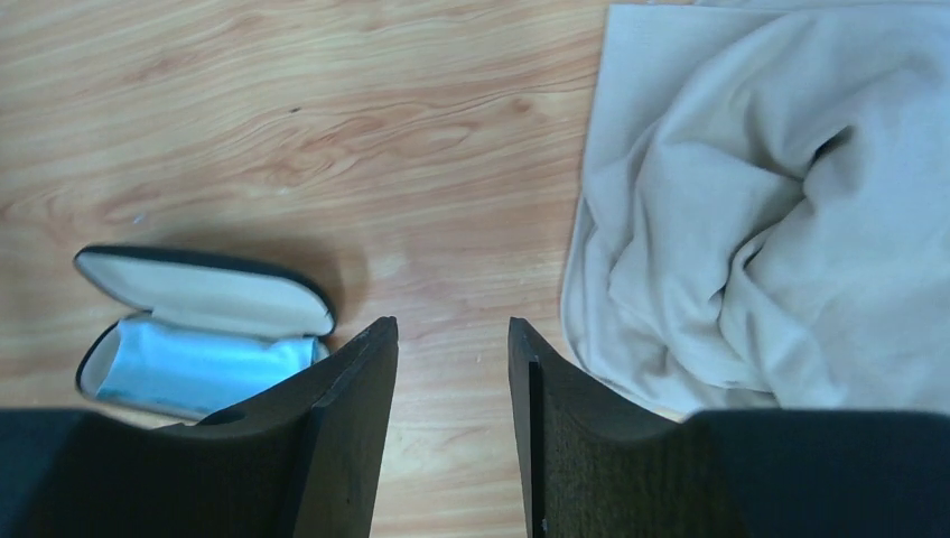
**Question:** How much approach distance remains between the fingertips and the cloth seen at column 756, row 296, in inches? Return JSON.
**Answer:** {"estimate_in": 1.6}

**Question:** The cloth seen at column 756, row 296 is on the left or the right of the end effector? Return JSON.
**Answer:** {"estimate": "right"}

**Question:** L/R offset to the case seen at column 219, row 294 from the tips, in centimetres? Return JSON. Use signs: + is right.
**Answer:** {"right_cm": -15.0}

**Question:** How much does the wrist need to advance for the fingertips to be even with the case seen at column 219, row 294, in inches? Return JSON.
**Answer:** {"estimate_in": 3.8}

